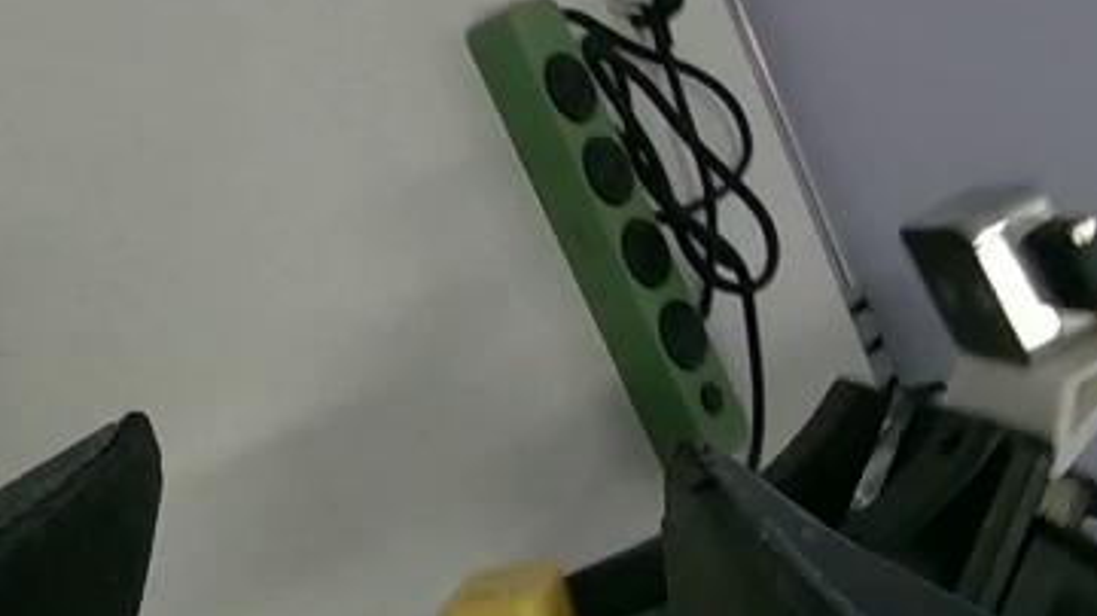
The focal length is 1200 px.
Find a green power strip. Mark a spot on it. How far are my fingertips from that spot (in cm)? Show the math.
Where the fingertips would meet: pixel (408, 458), depth ≈ 14.9 cm
Green power strip: pixel (543, 93), depth ≈ 57.3 cm
Ahead = object depth − fingertip depth = 57.3 − 14.9 = 42.4 cm
Right of the fingertips ≈ 4.8 cm
Down from the fingertips ≈ -12.4 cm
Straight-line distance = √(ahead² + right² + down²) = √(42.4² + 4.8² + (-12.4)²) = 44.4 cm
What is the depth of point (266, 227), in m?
0.47
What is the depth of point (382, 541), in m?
0.47
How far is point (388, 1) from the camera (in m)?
0.56
